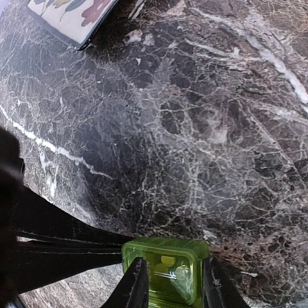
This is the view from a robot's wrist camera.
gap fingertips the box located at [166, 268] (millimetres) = 9
